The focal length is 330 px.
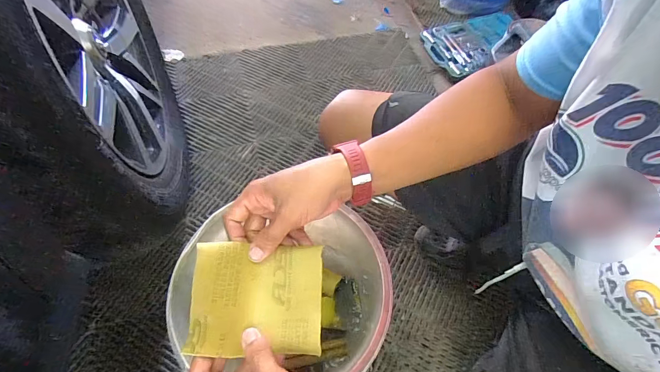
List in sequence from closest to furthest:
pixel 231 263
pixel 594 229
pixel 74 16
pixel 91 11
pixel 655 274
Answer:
1. pixel 655 274
2. pixel 594 229
3. pixel 231 263
4. pixel 74 16
5. pixel 91 11

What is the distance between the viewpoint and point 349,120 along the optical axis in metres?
0.529

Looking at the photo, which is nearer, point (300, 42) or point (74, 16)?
point (74, 16)

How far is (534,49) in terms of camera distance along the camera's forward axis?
312mm

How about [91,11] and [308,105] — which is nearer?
[91,11]

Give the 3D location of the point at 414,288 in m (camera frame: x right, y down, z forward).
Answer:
(0.192, 0.235, 0.749)

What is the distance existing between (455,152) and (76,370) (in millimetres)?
797

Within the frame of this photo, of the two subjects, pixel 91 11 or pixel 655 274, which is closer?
pixel 655 274

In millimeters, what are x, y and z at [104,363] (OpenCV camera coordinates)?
(-444, 349, 656)

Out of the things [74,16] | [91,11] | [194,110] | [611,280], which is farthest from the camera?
[194,110]

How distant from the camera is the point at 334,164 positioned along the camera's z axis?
356mm

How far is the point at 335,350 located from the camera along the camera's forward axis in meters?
0.556

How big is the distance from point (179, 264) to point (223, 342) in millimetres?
175

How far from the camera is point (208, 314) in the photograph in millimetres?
314

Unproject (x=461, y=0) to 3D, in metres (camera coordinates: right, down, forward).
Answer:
(0.482, -0.677, 1.218)

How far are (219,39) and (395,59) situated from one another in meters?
0.621

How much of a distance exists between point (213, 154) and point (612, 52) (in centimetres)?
86.8

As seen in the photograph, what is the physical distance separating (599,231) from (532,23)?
75.3cm

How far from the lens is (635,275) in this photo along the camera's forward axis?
0.233m

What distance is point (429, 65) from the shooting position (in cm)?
113.2

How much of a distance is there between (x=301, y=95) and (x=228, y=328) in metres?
0.832

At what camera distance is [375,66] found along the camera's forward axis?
1124mm

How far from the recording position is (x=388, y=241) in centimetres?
80.3
